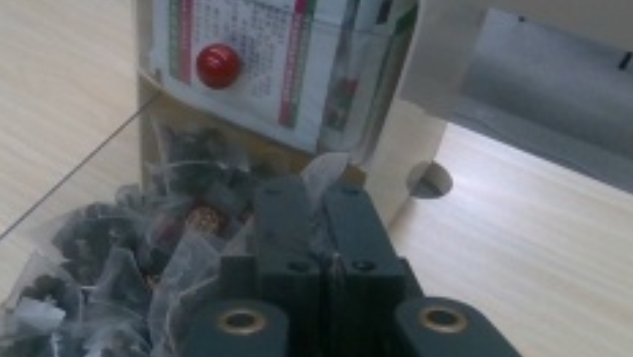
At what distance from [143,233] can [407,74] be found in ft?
0.435

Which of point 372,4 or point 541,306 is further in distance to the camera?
point 541,306

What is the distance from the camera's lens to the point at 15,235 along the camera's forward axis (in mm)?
237

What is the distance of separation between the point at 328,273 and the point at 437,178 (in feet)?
1.136

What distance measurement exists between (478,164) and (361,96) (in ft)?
0.784

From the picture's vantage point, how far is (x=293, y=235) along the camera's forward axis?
0.091m

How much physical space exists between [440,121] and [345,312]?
0.956ft

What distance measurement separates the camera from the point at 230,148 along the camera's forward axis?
290mm

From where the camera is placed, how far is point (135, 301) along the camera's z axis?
257 mm

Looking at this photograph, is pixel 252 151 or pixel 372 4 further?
pixel 252 151

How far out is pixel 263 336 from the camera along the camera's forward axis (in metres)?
0.069

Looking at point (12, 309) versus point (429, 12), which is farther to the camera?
point (12, 309)

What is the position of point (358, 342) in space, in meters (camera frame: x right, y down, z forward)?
(0.005, 0.022, 0.080)

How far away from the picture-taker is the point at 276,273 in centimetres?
8.0

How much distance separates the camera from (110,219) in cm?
26.1

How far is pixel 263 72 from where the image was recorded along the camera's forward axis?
22.8 centimetres

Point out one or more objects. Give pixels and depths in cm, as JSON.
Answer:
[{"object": "red knob", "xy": [216, 64], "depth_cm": 22.2}, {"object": "open drawer", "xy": [83, 306], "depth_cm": 25.3}]

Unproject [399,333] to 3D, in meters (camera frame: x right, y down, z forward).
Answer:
(0.010, 0.019, 0.073)
